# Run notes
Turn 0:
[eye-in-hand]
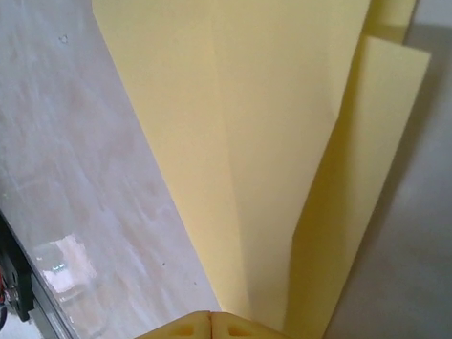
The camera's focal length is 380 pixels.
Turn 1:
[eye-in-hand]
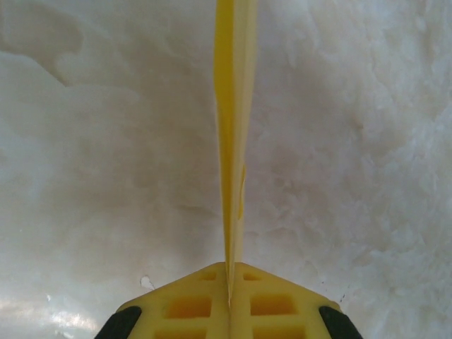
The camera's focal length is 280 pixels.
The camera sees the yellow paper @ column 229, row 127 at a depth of 7 in.
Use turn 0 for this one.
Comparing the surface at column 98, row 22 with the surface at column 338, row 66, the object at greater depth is the surface at column 98, row 22.
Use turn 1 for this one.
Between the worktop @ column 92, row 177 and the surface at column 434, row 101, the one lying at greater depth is the surface at column 434, row 101.
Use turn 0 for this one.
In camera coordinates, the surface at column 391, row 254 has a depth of 3 in.
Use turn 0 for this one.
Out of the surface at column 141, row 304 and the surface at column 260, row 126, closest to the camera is the surface at column 260, row 126.
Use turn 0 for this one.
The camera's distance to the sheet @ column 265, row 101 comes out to 3 in.
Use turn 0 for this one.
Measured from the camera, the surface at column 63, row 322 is 10 in away.
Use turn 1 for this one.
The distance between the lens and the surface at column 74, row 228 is 5 in.
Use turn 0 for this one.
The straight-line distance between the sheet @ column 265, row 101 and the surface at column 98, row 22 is 3 in.
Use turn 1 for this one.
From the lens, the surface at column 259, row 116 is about 7 in away.
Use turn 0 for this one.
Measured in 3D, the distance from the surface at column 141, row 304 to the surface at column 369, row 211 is 4 in.
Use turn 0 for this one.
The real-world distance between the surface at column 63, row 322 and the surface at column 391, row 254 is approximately 9 in.
